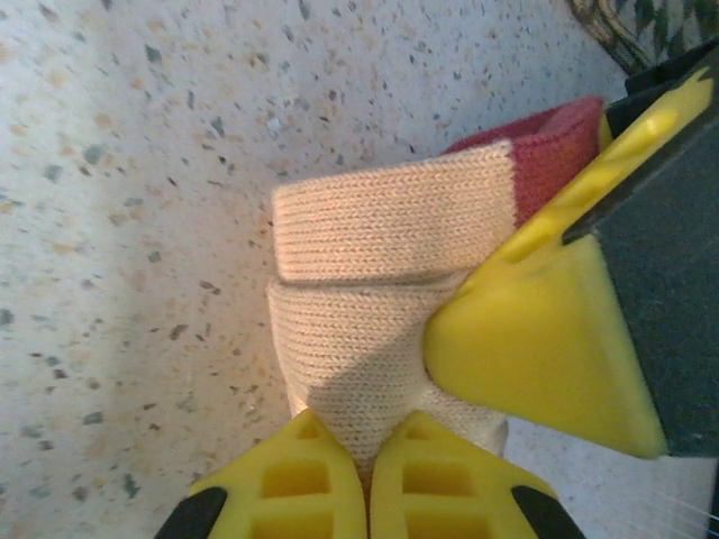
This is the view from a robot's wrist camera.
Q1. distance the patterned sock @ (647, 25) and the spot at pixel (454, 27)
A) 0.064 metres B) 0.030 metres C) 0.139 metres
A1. C) 0.139 metres

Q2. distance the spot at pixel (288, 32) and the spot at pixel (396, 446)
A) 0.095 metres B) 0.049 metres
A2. A) 0.095 metres

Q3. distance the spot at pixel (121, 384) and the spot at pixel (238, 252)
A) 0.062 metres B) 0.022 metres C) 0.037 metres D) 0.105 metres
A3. C) 0.037 metres

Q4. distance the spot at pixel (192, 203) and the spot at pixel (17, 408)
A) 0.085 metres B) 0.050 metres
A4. B) 0.050 metres

